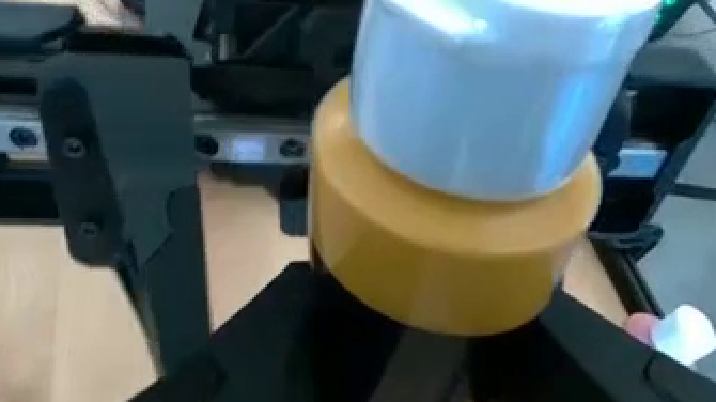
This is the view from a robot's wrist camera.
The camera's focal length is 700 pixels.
distance camera the surface at (x=432, y=1) -> 6.2 centimetres
For this image, determine the depth of the surface at (x=60, y=52). -> 14.0 centimetres
What depth would a depth sensor at the camera report for the surface at (x=631, y=26)? -> 6.2 centimetres
Would you say the surface at (x=685, y=172) lies more than 480 centimetres from where the camera is? Answer yes or no. -> no
What depth would a depth sensor at the camera report for the surface at (x=625, y=174)? -> 18.6 centimetres
How far does the camera sit from the surface at (x=569, y=379)? -> 7.4 centimetres
Depth to the surface at (x=665, y=392), please. -> 6.7 centimetres
